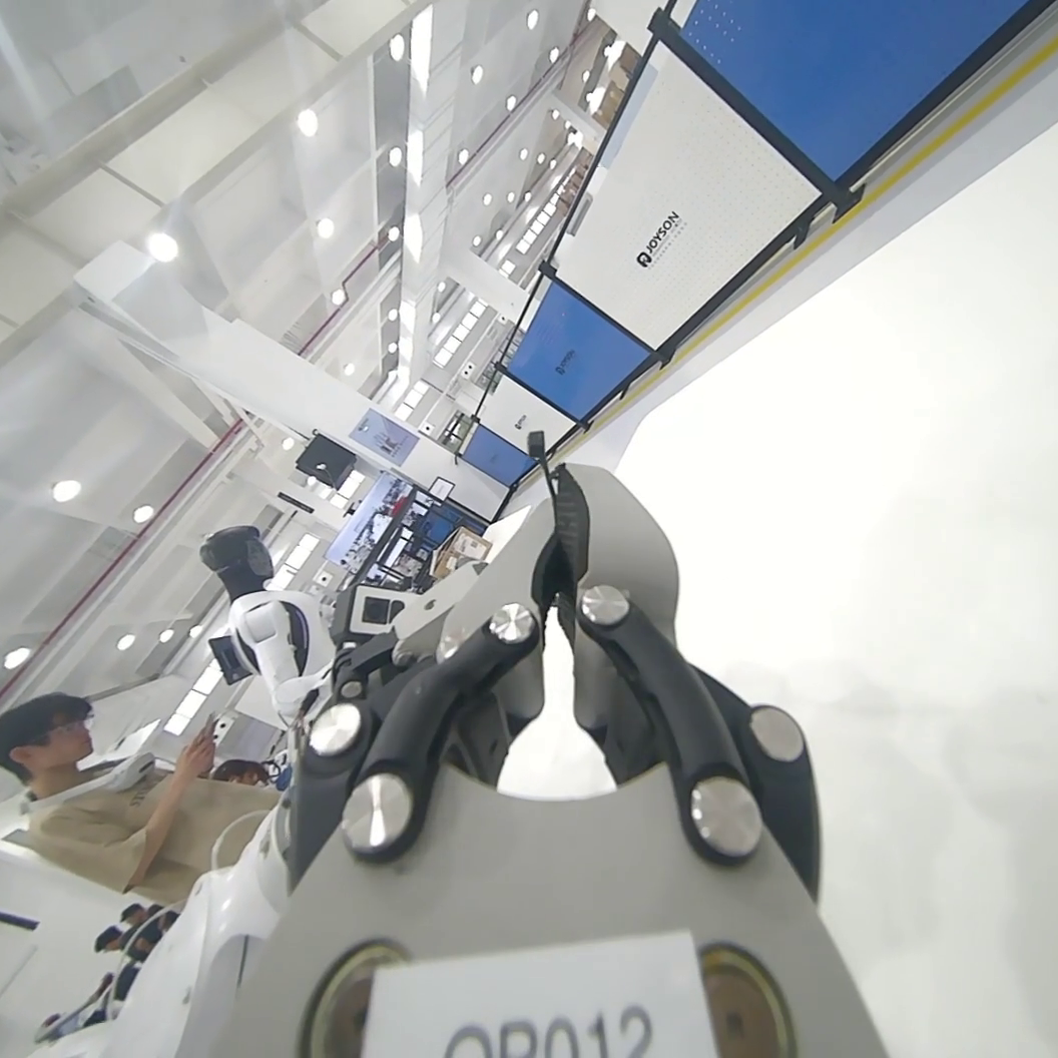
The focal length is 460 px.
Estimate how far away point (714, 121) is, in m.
1.951
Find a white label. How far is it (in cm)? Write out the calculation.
Position in the image: (629, 997)
Opposite edges: (371, 994), (703, 994)
Size in pixels = 703 - 371 = 332 px
Actual size ≈ 3.3 cm
Depth = focal length · actual size / size in pixels = 460 · 3.3 / 332 = 4.6 cm
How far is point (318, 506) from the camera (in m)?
5.442
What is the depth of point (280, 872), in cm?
21.4
